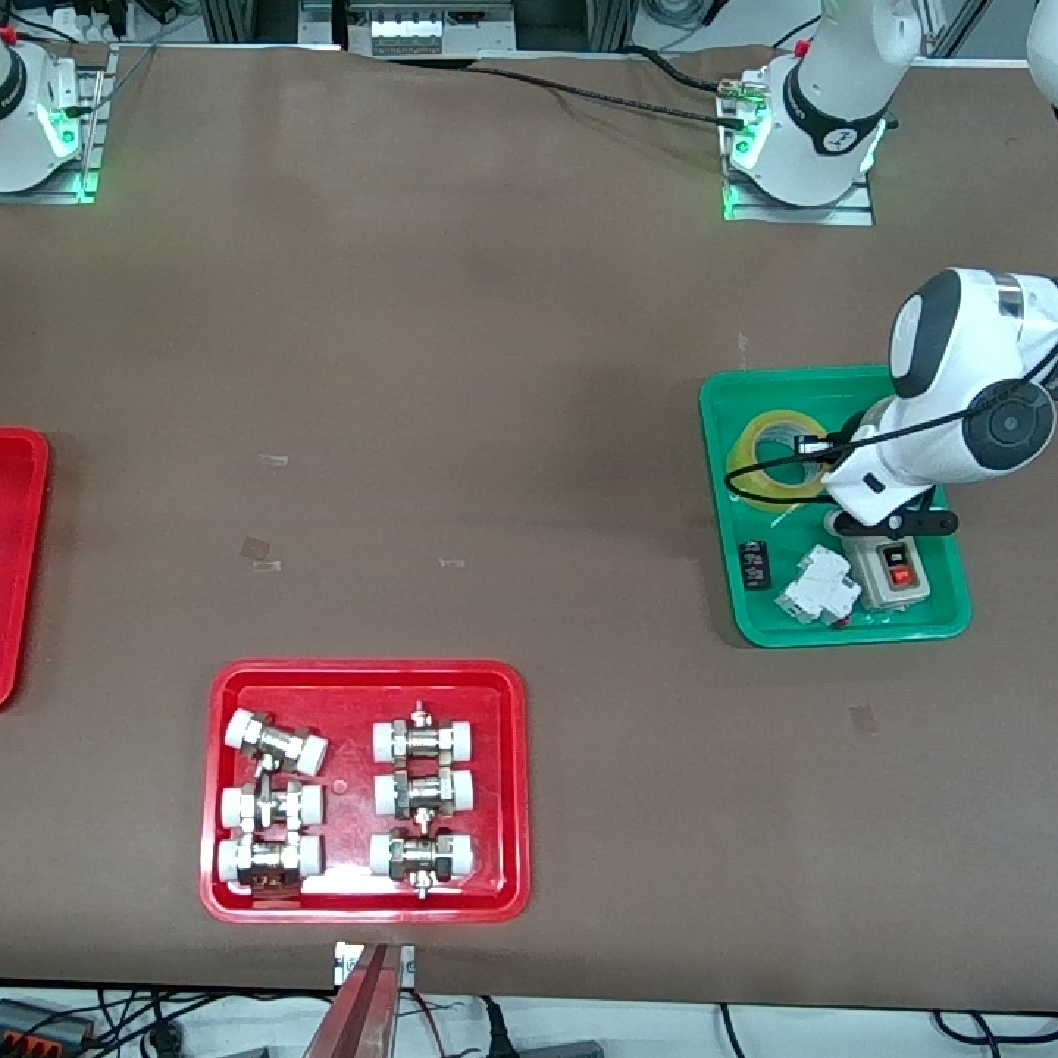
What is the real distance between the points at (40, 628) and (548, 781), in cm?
58.9
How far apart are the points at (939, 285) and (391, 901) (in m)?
0.76
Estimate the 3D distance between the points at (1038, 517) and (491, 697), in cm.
68.1
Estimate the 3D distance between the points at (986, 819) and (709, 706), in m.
0.31
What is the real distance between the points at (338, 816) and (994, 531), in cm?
82.1
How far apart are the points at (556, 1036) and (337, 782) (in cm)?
33.0
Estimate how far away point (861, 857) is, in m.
1.00
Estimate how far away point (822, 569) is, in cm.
106.4
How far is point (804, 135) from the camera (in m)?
1.16
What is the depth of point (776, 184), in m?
1.24
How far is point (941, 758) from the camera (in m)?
1.03
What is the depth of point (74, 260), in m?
1.24
